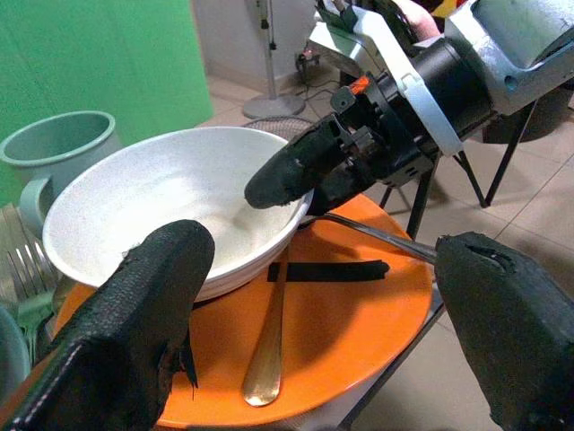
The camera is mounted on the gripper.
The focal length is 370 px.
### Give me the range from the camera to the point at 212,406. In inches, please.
Approximately 7.2 inches

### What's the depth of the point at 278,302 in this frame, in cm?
Approximately 23.4 centimetres

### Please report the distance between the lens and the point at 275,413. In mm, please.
Approximately 177 millimetres

